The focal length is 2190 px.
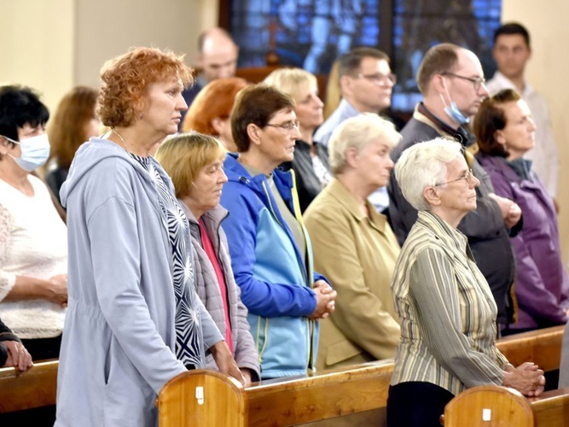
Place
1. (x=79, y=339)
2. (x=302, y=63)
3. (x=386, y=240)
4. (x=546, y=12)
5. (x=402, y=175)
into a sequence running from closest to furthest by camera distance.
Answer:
(x=79, y=339)
(x=402, y=175)
(x=386, y=240)
(x=546, y=12)
(x=302, y=63)

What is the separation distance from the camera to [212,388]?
5640 millimetres

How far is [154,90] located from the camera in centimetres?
583

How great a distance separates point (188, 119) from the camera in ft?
29.4

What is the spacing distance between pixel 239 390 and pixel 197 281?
98 centimetres

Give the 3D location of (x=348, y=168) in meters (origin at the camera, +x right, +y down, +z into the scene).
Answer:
(0.25, -0.17, 8.54)

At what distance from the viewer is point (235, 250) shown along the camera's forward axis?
7167 mm

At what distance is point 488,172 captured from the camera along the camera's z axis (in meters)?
10.0

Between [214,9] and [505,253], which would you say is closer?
[505,253]

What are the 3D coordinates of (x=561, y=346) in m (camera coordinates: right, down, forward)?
(1.07, 0.51, 8.41)

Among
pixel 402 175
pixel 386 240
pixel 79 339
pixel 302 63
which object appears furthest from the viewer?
pixel 302 63

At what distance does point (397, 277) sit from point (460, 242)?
276mm

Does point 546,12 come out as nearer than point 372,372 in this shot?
No

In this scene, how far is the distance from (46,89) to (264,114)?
7576 millimetres

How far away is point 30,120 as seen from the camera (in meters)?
8.20

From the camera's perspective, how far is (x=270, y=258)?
24.4 feet

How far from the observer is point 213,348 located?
6.21m

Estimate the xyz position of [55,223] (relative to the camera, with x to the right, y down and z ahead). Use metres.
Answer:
(-0.86, 0.04, 8.25)

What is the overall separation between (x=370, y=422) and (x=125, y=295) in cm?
256

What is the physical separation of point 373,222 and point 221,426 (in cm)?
292

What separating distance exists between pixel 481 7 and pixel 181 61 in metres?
10.7

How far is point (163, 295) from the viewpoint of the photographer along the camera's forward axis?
5636 mm

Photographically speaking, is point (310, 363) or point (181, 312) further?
point (310, 363)
